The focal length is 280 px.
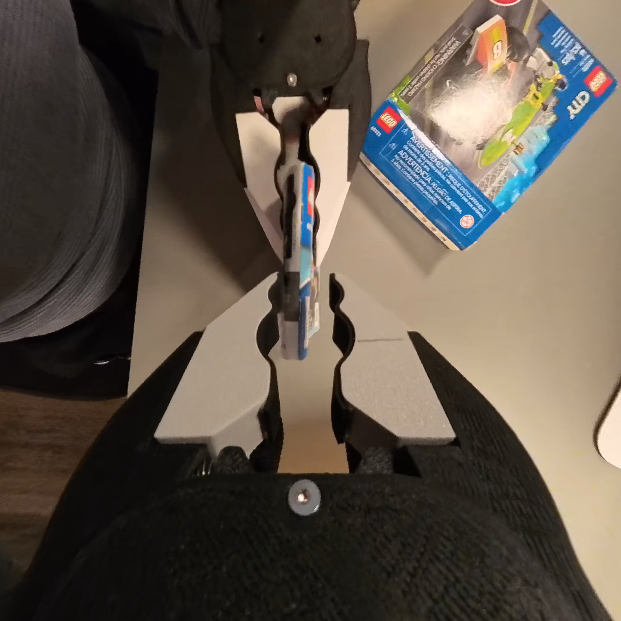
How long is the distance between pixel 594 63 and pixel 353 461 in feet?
1.38

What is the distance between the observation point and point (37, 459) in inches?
36.70

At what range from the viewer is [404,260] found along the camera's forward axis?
0.935 ft

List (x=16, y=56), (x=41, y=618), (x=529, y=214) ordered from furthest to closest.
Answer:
(x=529, y=214)
(x=16, y=56)
(x=41, y=618)

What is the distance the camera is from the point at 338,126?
0.17m

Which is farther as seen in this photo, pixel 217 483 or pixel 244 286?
pixel 244 286

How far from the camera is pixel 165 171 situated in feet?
0.86

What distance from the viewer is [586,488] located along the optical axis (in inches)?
12.40

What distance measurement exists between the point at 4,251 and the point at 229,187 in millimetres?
174

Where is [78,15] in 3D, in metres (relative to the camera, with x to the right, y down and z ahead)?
(-0.246, -0.314, 0.284)

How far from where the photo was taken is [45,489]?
93.8 cm

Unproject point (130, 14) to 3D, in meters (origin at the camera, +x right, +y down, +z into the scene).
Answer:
(-0.166, -0.273, 0.247)

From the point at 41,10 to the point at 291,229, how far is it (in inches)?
8.68

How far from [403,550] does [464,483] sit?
20mm

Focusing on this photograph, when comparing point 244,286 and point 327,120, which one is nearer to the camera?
point 327,120

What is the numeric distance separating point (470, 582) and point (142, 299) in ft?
0.97

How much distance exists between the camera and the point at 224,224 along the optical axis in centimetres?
26.9

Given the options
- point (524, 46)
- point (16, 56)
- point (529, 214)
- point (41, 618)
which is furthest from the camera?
point (529, 214)

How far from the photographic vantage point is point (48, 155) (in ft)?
0.66

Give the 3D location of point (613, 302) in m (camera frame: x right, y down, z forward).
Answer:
(0.320, -0.010, 0.303)

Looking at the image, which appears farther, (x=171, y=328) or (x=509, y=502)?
(x=171, y=328)

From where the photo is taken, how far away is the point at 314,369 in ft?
0.94

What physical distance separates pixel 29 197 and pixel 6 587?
229 millimetres
